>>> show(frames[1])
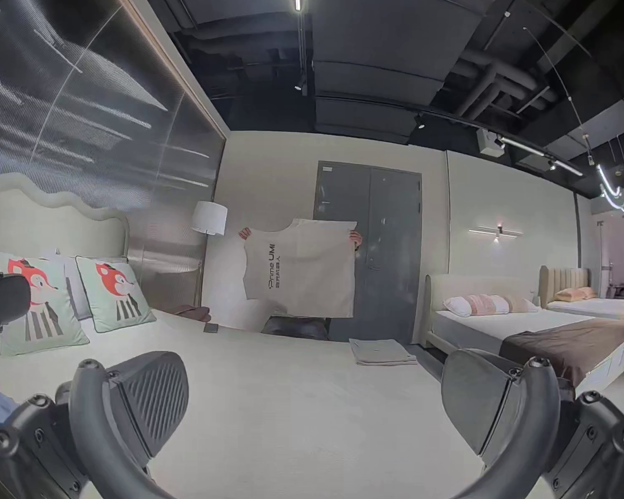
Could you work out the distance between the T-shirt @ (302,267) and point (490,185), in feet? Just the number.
11
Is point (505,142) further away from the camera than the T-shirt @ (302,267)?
Yes
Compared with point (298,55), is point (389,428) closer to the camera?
Yes
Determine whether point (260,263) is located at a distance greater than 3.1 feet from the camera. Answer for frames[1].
Yes
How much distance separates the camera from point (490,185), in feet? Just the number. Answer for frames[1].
10
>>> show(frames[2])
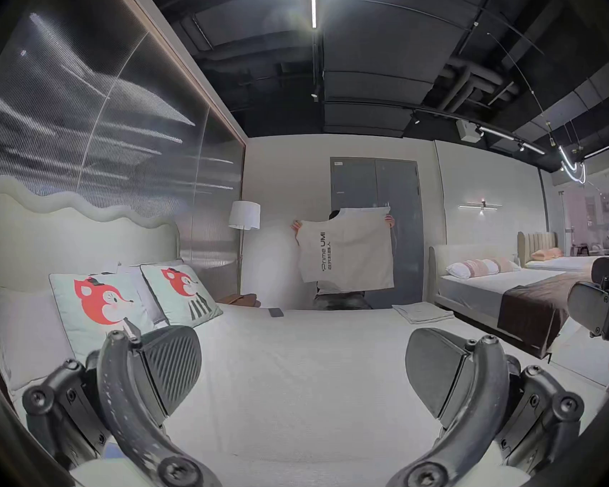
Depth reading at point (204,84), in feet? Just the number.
5
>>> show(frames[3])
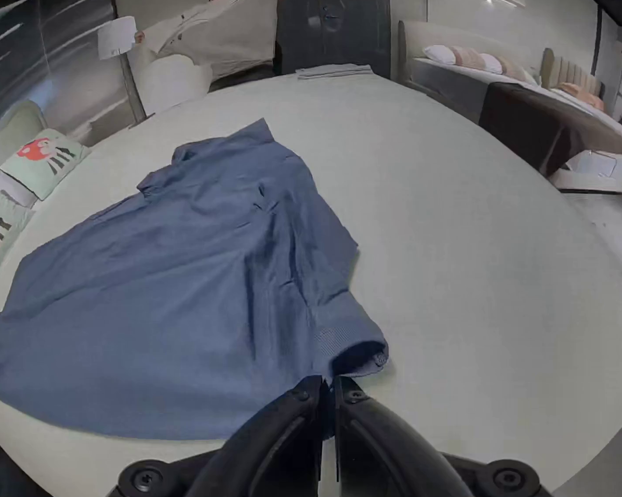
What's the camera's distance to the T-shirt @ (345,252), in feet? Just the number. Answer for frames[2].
5
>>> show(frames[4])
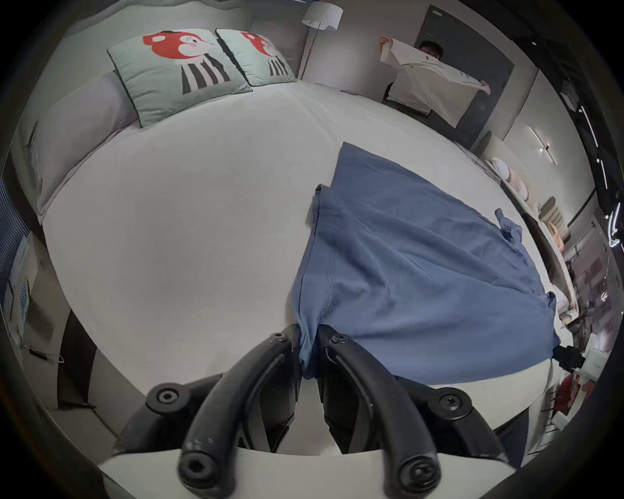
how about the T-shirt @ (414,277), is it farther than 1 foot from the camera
No
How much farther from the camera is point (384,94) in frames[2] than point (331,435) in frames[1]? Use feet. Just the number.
5
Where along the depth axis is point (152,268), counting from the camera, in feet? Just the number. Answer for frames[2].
3
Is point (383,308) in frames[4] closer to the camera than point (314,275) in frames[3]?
Yes
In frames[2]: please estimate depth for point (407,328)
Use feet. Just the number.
3
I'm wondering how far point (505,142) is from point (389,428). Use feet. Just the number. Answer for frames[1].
11
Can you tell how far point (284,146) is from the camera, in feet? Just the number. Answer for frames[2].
10
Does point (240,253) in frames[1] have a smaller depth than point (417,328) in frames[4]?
No
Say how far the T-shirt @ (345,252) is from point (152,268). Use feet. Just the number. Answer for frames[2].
4
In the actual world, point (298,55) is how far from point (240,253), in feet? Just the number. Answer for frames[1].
9
